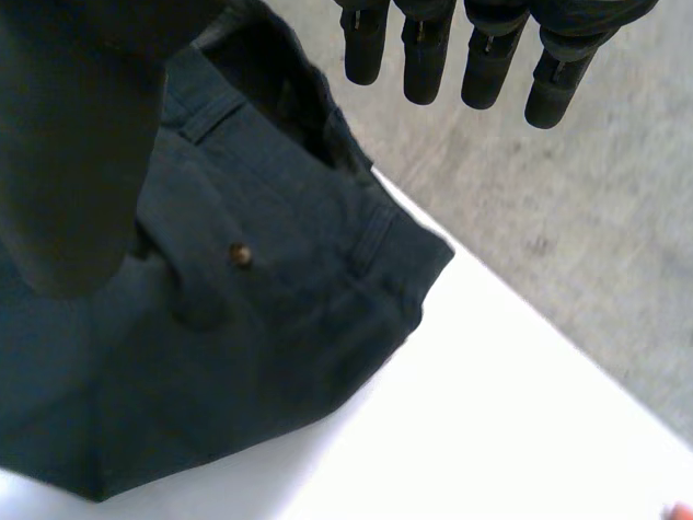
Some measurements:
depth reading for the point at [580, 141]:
21.4 inches
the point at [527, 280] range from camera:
23.8 inches
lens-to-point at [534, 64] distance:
21.8 inches
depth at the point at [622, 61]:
20.0 inches
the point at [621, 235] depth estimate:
21.3 inches
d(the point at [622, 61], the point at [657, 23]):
1.9 inches
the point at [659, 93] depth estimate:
19.6 inches
